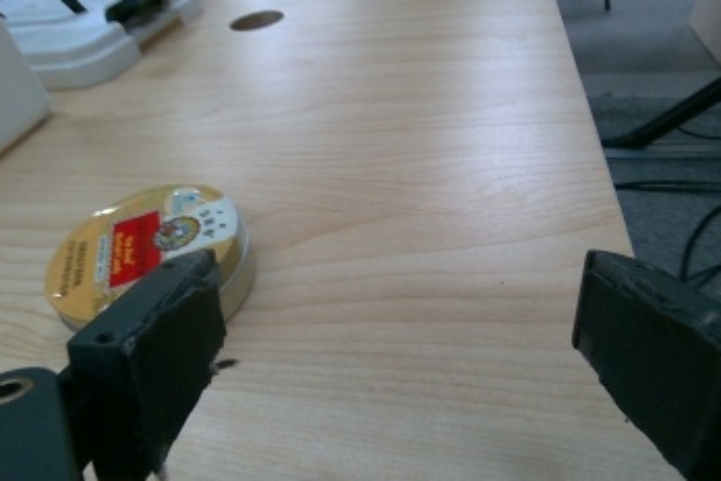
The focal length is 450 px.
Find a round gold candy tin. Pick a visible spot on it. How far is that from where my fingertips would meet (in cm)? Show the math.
Where the fingertips would meet: pixel (397, 274), depth ≈ 11.2 cm
Round gold candy tin: pixel (175, 220), depth ≈ 16.9 cm
Ahead = object depth − fingertip depth = 16.9 − 11.2 = 5.7 cm
Right of the fingertips ≈ -7.9 cm
Down from the fingertips ≈ -1.7 cm
Straight-line distance = √(ahead² + right² + down²) = √(5.7² + (-7.9)² + (-1.7)²) = 9.9 cm
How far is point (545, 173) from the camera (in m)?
0.197
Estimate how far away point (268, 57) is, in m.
0.338
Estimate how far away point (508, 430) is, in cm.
12.2
